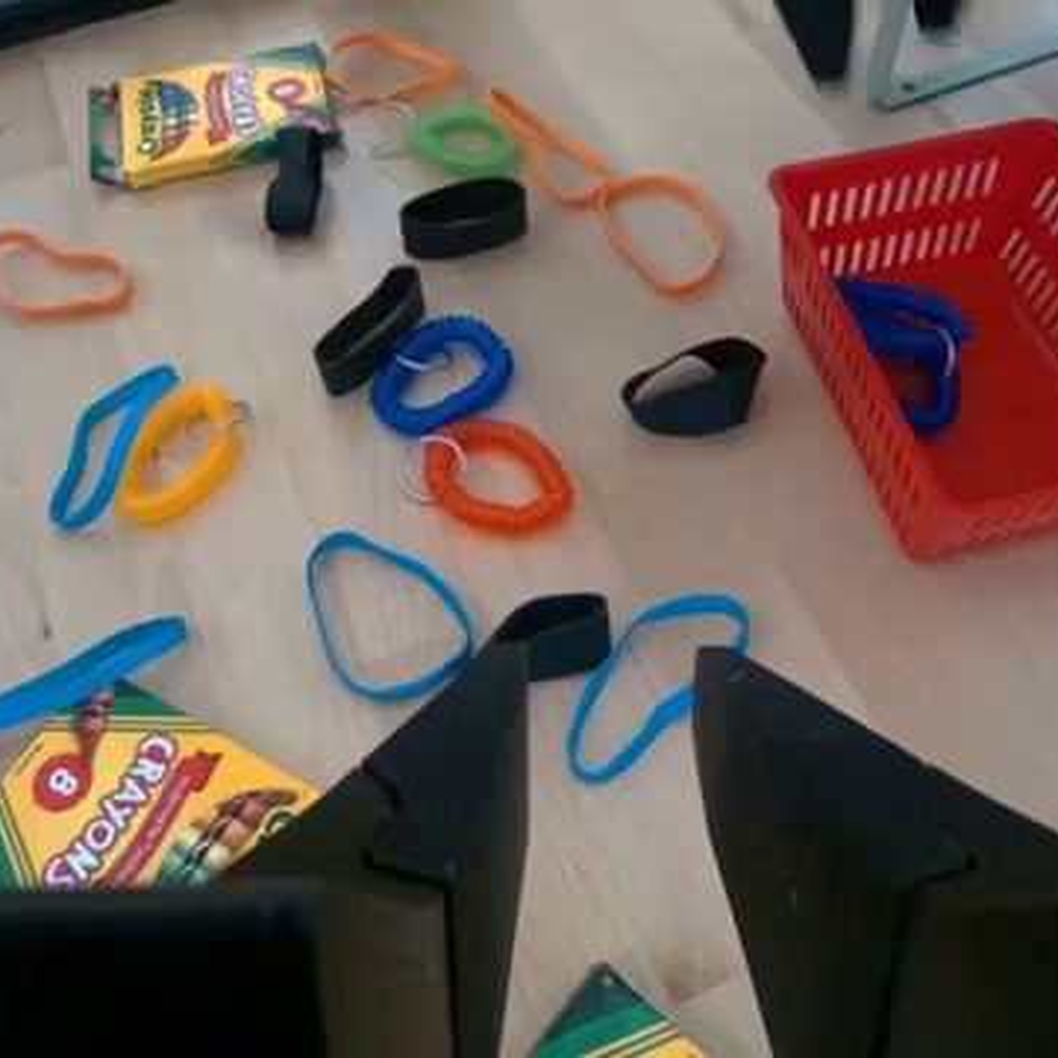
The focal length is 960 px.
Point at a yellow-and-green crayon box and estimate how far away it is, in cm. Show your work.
Pixel: (180, 121)
Opposite edges: (91, 142), (328, 95)
Span in the image = √((328 - 91)² + (142 - 95)²) = 242 px
Real span ≈ 11.3 cm
Distance from the camera = focal length · real span / span in the image = 960 · 11.3 / 242 = 44.8 cm
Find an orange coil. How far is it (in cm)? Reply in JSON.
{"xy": [483, 436], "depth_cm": 35.3}
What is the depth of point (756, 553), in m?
0.328
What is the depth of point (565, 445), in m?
0.354
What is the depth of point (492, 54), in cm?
47.7
